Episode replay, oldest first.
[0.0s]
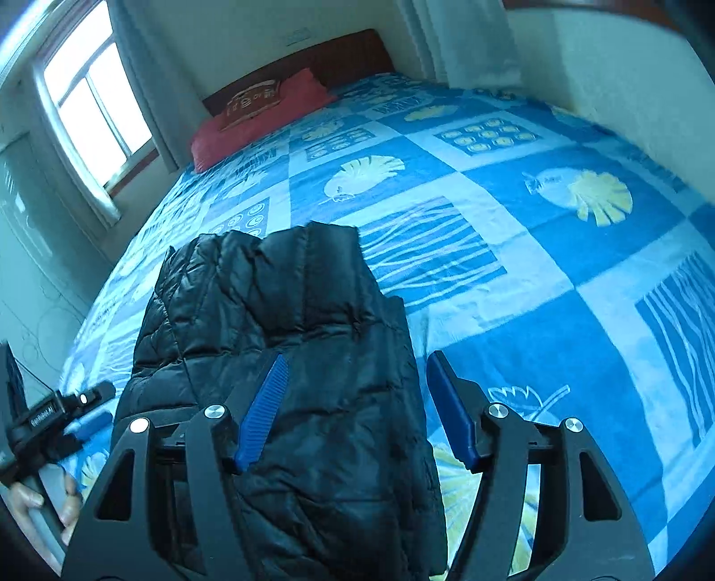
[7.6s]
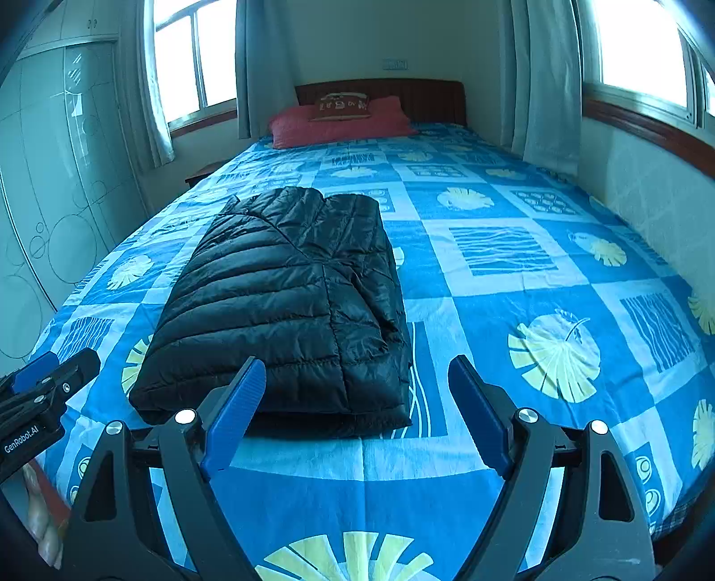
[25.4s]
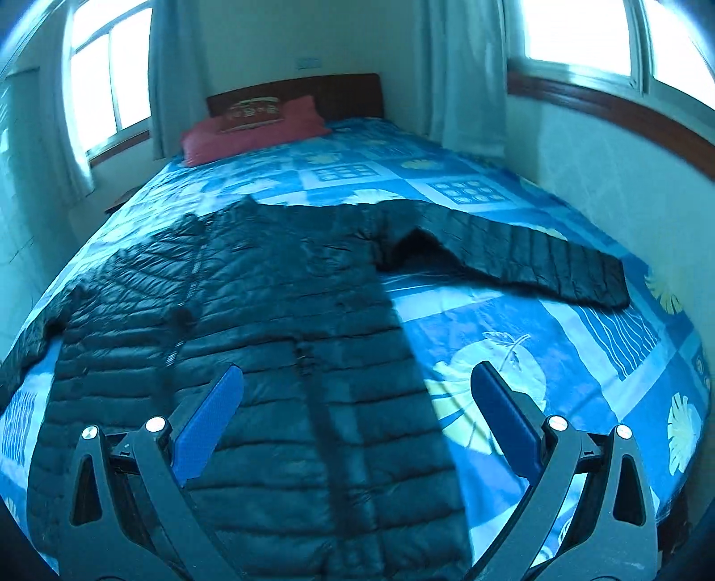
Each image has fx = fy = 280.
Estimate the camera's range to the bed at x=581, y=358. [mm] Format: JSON {"answer_mm": 234}
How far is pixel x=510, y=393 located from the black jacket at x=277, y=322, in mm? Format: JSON {"answer_mm": 250}
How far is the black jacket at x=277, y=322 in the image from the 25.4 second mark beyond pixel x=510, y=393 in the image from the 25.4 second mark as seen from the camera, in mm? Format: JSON {"answer_mm": 209}
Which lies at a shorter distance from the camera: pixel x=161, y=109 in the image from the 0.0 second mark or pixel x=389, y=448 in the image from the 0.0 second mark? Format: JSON {"answer": "pixel x=389, y=448 in the image from the 0.0 second mark"}
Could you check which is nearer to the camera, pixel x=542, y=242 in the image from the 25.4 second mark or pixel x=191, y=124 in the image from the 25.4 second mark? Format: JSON {"answer": "pixel x=542, y=242 in the image from the 25.4 second mark"}
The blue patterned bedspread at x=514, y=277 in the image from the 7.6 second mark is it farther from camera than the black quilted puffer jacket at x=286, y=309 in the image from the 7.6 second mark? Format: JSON {"answer": true}
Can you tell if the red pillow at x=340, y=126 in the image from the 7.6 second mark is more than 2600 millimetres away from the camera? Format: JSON {"answer": false}
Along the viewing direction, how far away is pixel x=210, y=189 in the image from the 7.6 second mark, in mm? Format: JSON {"answer_mm": 866}
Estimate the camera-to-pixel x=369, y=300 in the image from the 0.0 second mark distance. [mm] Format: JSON {"answer_mm": 219}
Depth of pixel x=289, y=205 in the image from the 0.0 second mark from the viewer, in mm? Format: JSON {"answer_mm": 440}
